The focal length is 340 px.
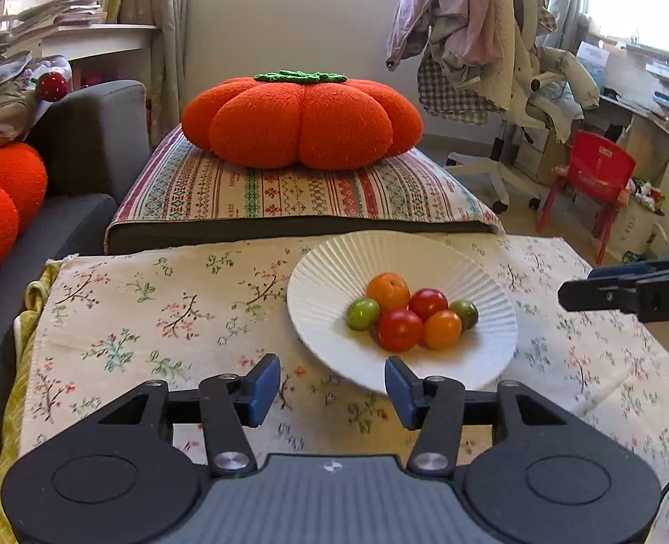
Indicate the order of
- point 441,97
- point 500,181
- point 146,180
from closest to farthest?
1. point 146,180
2. point 441,97
3. point 500,181

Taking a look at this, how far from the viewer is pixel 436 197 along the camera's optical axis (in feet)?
1.49

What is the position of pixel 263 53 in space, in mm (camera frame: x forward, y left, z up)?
(1560, 389, 1215)

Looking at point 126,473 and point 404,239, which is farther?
point 404,239

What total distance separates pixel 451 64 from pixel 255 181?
35.89 inches

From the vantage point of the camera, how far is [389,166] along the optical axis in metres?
0.49

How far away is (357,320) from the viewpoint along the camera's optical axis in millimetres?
281

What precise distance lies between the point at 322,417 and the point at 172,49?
1.86m

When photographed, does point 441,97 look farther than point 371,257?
Yes

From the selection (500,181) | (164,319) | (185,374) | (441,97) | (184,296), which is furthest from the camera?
(500,181)

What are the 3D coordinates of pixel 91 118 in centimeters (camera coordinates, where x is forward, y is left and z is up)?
(37.1, 36.5, 23.6)

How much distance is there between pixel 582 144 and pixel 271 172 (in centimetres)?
127.0

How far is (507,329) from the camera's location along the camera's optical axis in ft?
0.90

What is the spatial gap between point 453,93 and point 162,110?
145.3cm

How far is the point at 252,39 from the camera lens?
1.50 metres

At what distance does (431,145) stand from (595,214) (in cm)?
108.7

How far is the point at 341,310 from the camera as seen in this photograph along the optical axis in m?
0.30

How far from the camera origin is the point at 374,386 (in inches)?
8.53

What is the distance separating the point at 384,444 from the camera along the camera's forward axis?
0.726 feet

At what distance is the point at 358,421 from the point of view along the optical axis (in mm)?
234

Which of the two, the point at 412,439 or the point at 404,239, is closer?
the point at 412,439

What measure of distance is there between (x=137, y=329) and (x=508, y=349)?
329 millimetres

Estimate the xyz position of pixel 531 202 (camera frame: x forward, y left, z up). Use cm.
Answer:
(142.4, -96.3, 34.9)
